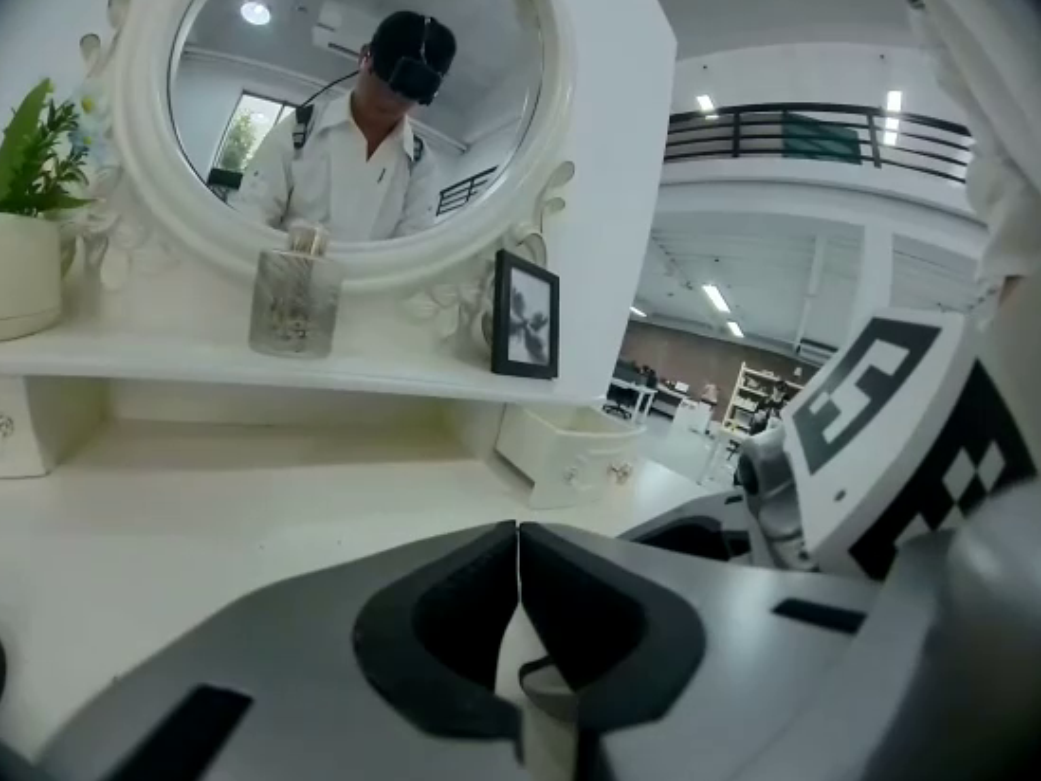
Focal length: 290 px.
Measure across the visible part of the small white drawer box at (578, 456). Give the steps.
Real size ≈ 14.2 cm
Edge pixels: (503, 456), (636, 456)
Size in the image = 636 - 503 = 133 px
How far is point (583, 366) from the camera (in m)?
0.606
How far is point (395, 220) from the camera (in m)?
0.288
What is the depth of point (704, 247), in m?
2.858
